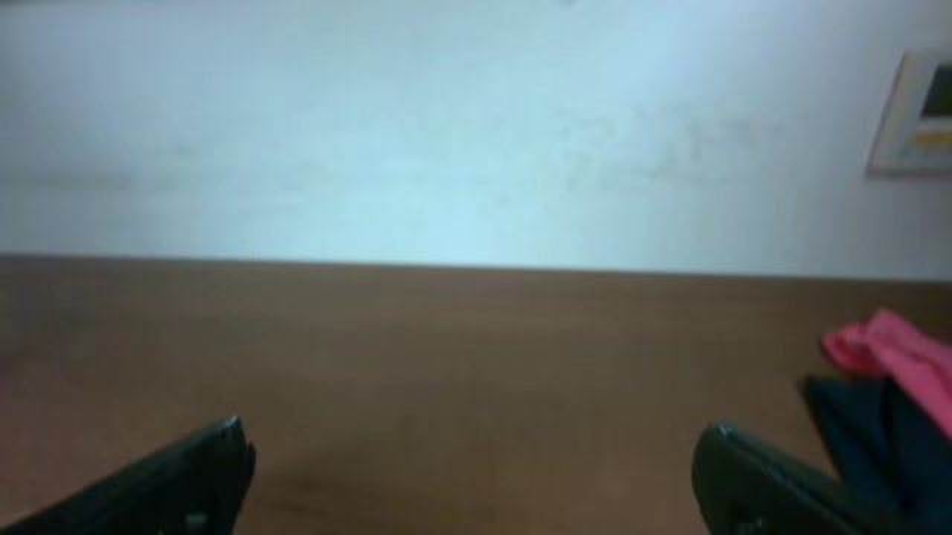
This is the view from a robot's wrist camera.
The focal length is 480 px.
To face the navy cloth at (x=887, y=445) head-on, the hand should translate 30 cm right and 19 cm down.
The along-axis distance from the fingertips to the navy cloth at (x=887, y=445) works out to 19 cm.
